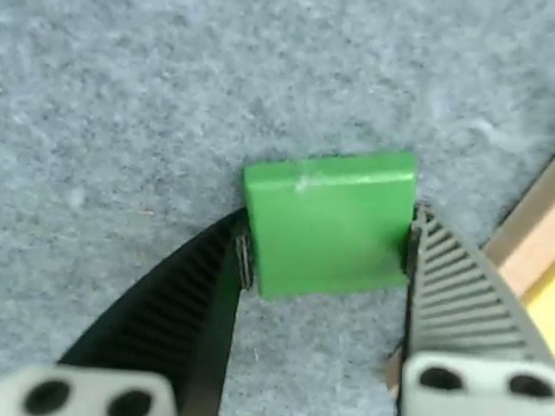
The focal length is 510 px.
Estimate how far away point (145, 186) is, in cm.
11.9
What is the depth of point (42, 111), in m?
0.11
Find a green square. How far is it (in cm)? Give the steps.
Position in the image: (331, 217)
Opposite edges: (252, 230), (409, 219)
Size in the image = √((409 − 252)² + (230 − 219)²) = 157 px
True size ≈ 3.5 cm
Depth = focal length × true size / size in the image = 510 × 3.5 / 157 = 11.4 cm
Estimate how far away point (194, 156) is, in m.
0.11
